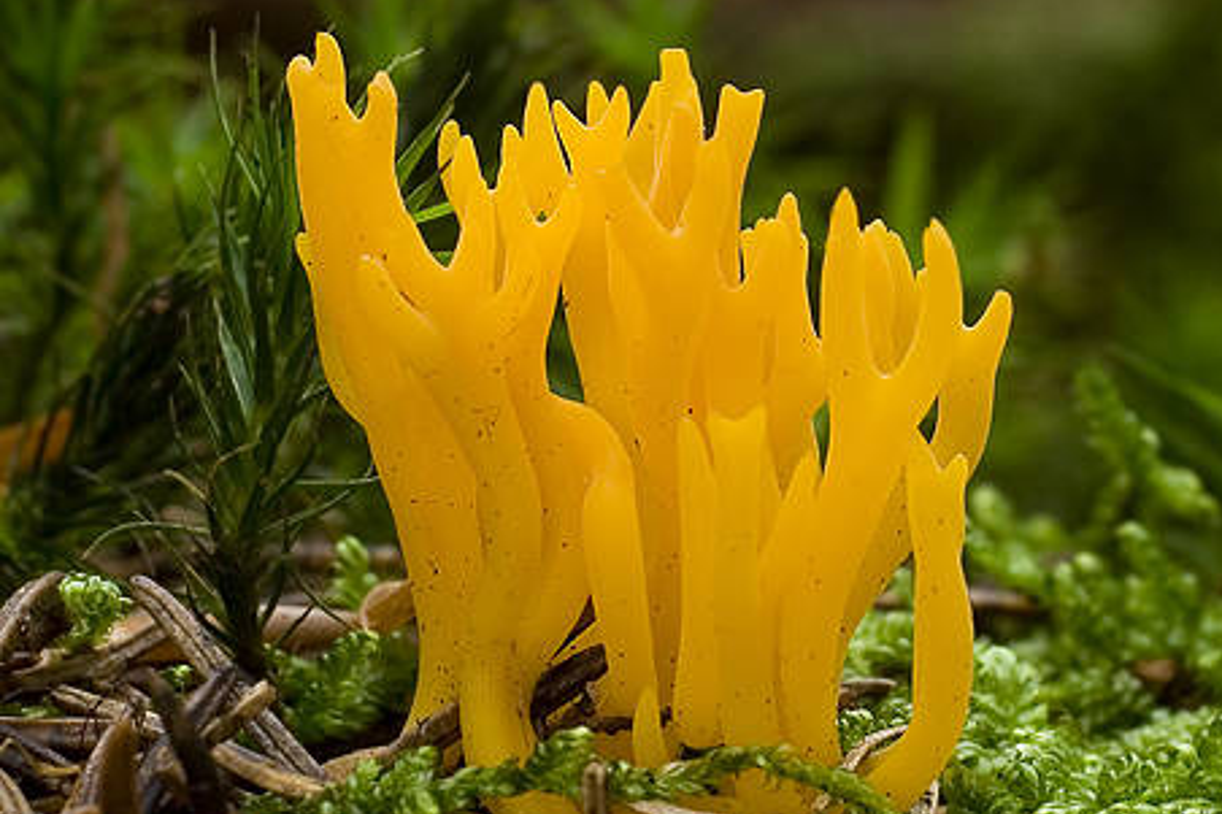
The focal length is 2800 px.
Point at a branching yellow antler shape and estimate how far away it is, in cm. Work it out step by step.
Pixel: (647, 434)
Edge pixels: (323, 36), (939, 766)
Apparent size = sqrt((939 - 323)^2 + (766 - 36)^2) = 955 px
Physical size ≈ 6.0 cm
Depth = focal length * physical size / apparent size = 2800 * 6.0 / 955 = 17.6 cm
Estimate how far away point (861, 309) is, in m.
0.173
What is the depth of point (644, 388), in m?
0.180
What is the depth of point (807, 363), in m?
0.178
